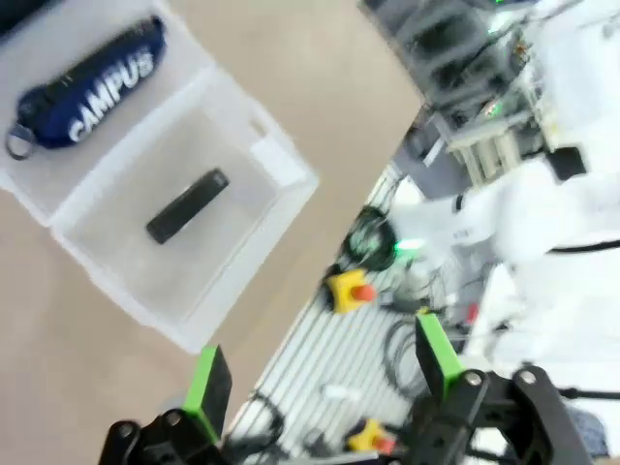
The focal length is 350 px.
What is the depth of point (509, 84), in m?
1.948
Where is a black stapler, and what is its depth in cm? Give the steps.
Pixel: (186, 206)
Edges: (151, 237), (223, 173)
Size in the image = √((223 - 151)² + (237 - 173)²) = 96 px
True size ≈ 12.3 cm
Distance = focal length × true size / size in the image = 350 × 12.3 / 96 = 44.8 cm
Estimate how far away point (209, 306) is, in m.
0.425
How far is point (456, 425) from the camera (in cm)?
7.6
